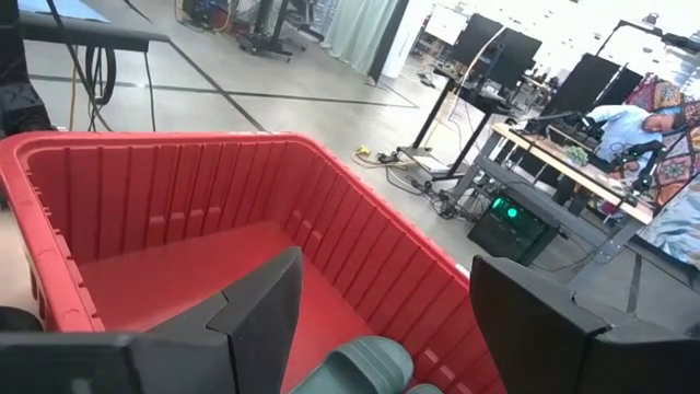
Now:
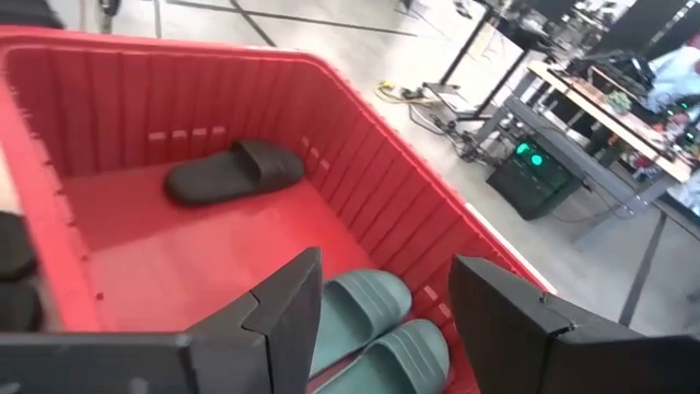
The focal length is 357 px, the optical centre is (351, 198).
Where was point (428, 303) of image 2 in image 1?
[429, 367]
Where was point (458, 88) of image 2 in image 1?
[430, 150]
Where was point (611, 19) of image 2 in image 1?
[557, 82]
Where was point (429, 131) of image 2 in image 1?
[407, 192]
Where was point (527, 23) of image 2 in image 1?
[485, 90]
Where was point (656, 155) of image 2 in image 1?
[620, 201]
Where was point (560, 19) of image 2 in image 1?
[514, 84]
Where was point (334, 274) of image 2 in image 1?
[335, 344]
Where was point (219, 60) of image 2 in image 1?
[217, 147]
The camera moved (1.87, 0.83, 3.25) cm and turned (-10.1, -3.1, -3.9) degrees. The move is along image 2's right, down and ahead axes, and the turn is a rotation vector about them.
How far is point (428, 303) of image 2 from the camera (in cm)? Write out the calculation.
In image 1: (429, 367)
Lens distortion: small
With the camera's turn undone = (429, 367) rotated by (10.1, 3.1, 3.9) degrees = (435, 302)
Shift in x = 435 - 428 = 7 px, too small to triangulate
Depth by eye ≈ 55.1 cm
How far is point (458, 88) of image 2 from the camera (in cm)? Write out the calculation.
In image 1: (430, 150)
Lens distortion: small
With the camera's turn undone = (430, 150) rotated by (10.1, 3.1, 3.9) degrees = (460, 89)
Shift in x = 460 - 458 = 2 px, too small to triangulate
Depth by eye ≈ 356.0 cm
